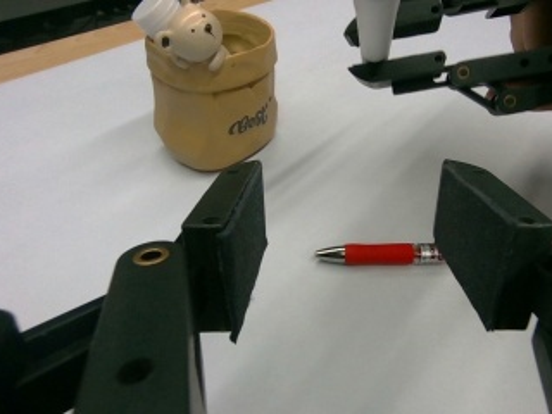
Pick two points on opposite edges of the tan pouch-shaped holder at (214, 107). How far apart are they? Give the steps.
Real span ~ 7.3 cm
Edges: (154, 97), (273, 84)
Span in pixels = sqrt((273 - 154)**2 + (97 - 84)**2) = 120 px
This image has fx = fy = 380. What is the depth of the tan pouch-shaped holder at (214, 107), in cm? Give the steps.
Depth = focal length * real span / span in pixels = 380 * 7.3 / 120 = 23.1 cm
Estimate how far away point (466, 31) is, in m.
0.450
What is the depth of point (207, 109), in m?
0.221
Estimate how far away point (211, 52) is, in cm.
19.3
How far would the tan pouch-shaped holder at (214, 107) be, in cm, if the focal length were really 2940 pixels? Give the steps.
Depth = focal length * real span / span in pixels = 2940 * 7.3 / 120 = 178.8 cm
